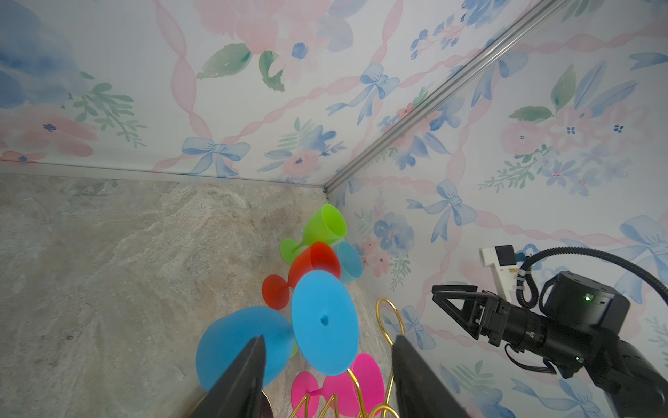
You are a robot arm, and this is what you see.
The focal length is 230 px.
Q1. Can you tell if the surface at <134, 194> is closer to the camera than the surface at <511, 318>? Reply YES or NO.
A1. NO

Q2. Can you tell if the surface at <379, 52> is closer to the camera than the surface at <555, 300>? Reply YES or NO.
A2. NO

Q3. Can you tell if the surface at <287, 89> is closer to the camera than the surface at <405, 164>? Reply YES or NO.
A3. YES

Q4. Looking at this photo, what's the depth of the surface at <141, 150>?
A4. 17 inches

Q5. how far apart the surface at <287, 89> and the surface at <141, 150>
A5. 11 inches

Q6. From the surface at <511, 318>, how far is the surface at <134, 194>?
A6. 26 inches

